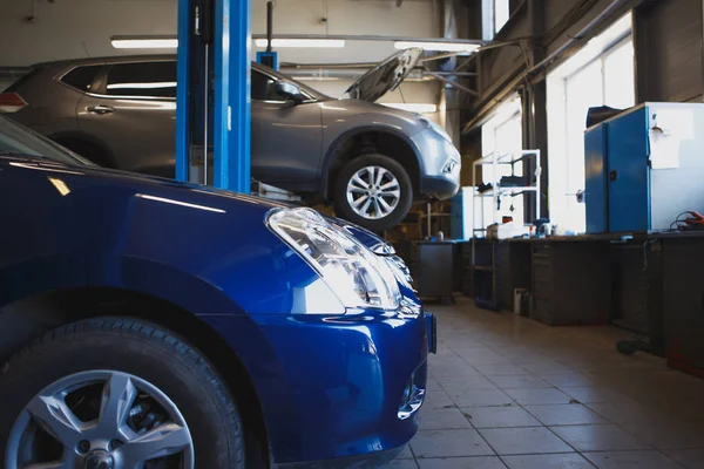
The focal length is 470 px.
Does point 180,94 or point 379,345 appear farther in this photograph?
point 180,94

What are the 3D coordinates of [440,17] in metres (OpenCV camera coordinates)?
(1.90, -4.67, 10.17)

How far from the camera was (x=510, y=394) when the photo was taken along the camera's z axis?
2779 mm

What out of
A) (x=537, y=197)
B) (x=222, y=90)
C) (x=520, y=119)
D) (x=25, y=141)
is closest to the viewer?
(x=25, y=141)

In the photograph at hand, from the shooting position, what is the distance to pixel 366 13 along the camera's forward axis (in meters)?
9.98

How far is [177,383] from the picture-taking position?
41.1 inches

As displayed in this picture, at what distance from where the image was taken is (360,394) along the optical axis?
3.60 ft

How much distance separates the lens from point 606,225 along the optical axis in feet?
13.5

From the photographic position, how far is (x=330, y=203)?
4547 millimetres

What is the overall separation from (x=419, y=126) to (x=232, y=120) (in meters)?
1.95

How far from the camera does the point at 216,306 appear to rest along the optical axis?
42.0 inches

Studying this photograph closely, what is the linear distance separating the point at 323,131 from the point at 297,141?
24 centimetres

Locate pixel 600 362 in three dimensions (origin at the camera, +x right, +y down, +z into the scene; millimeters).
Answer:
(1837, 951, 3512)

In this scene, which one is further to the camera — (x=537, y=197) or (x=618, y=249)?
(x=537, y=197)

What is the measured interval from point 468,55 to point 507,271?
234 inches

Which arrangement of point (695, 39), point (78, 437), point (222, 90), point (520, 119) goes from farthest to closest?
point (520, 119) > point (695, 39) > point (222, 90) > point (78, 437)

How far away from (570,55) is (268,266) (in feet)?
22.6

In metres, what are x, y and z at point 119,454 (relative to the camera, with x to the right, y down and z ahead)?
(-0.50, 0.48, 1.03)

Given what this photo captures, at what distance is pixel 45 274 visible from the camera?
1.07 metres

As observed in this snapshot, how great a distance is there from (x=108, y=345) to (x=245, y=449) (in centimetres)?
42

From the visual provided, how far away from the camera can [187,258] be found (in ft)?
3.53

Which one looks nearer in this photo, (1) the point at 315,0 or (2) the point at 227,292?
(2) the point at 227,292

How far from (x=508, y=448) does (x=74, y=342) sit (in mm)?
1730
